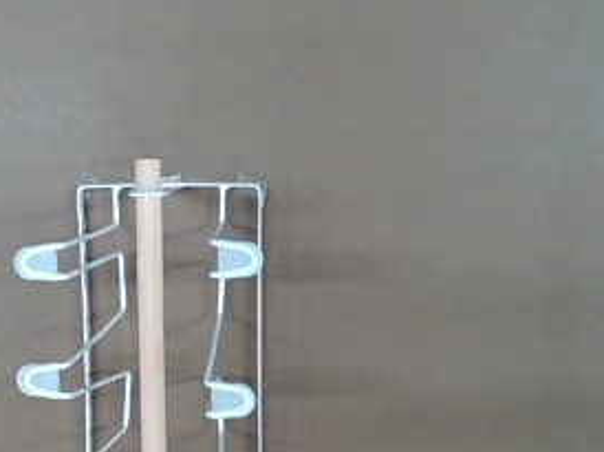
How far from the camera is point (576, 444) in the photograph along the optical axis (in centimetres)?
65.1

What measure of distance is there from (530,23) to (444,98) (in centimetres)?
7.7

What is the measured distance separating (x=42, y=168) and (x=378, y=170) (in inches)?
9.51

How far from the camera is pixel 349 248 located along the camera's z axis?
0.63 meters

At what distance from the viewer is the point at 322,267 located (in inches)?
24.82

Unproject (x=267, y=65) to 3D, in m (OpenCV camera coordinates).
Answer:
(-0.026, -0.112, 0.621)

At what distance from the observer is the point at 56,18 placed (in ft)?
2.00

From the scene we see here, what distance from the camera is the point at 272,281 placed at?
628 millimetres

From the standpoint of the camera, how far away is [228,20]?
2.026 feet

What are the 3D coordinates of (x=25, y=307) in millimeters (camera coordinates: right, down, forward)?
(-206, 60, 616)

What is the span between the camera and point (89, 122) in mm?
613

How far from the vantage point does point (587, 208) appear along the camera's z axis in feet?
2.11

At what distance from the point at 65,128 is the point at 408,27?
0.25 metres

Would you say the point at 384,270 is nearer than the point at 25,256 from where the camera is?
No

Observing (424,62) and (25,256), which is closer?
(25,256)

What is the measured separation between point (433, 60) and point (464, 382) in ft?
0.77

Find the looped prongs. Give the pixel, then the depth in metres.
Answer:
(40,382), 0.464 metres
